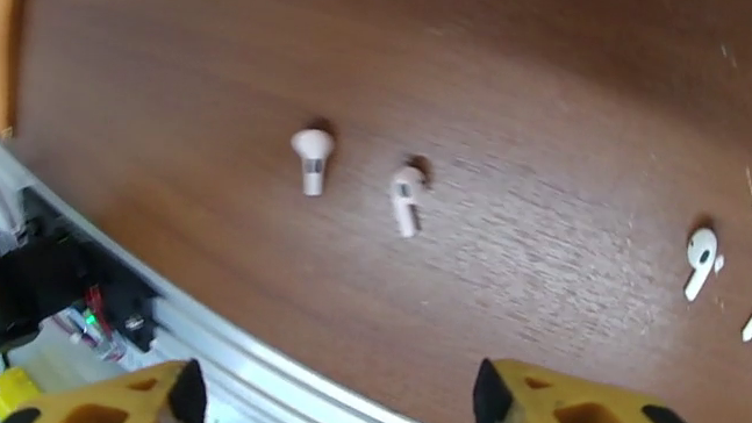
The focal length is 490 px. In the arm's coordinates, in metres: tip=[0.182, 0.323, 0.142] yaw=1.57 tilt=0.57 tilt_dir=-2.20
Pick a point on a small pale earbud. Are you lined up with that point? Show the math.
Small pale earbud: at (702, 244)
Going straight down, the gripper lands at: (492, 217)
Offset right in the picture ≈ 0.095 m
Offset up in the picture ≈ -0.003 m
Picture right, in the arm's axes = (cos(yaw), sin(yaw)) = (cos(1.57), sin(1.57)) = (0.001, 1.000)
Picture up, in the arm's axes = (-sin(yaw), cos(yaw)) = (-1.000, 0.001)
Move = offset right · picture right + offset up · picture up = 0.095 · (0.001, 1.000) + (-0.003) · (-1.000, 0.001) = (0.003, 0.095) m
Target = tip + move = (0.182, 0.323) + (0.003, 0.095) = (0.185, 0.418) m
Distance to move = √(0.003² + 0.095²) = 0.095 m
Lined up (within 0.02 m)? 0.095 ≥ 0.02, so no
